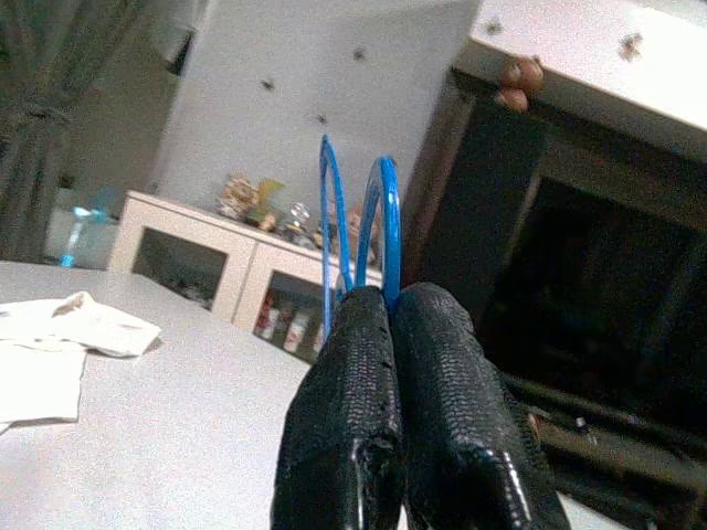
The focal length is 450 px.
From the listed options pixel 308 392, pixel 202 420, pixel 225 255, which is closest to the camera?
pixel 308 392

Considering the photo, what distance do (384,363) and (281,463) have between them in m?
0.02

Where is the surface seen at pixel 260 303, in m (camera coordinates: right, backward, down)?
(-0.248, -1.182, 0.115)

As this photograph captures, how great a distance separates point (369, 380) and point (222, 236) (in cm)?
116.1

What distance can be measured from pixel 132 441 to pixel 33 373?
0.15 m

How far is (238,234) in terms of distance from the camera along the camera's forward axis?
1.17 meters

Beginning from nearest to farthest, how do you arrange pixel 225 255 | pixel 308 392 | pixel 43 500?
pixel 308 392 → pixel 43 500 → pixel 225 255

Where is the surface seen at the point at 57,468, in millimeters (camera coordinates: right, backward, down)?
(-231, -349, 163)

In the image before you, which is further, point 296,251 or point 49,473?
point 296,251

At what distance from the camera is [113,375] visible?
53.8 cm

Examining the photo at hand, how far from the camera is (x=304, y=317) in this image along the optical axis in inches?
49.36

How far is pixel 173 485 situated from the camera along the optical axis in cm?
37.4

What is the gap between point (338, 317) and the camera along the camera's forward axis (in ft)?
0.27

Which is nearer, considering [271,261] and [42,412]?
[42,412]

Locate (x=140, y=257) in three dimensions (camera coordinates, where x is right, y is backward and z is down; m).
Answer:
(-0.577, -1.208, -0.005)

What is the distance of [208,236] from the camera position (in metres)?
1.17

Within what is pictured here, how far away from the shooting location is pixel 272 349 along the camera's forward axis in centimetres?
83.9

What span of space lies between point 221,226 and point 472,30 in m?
0.89

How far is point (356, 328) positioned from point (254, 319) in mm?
1156

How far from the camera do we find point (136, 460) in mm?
390

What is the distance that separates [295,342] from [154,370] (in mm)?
669

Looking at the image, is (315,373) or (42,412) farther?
(42,412)

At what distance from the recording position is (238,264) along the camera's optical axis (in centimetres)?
117.2
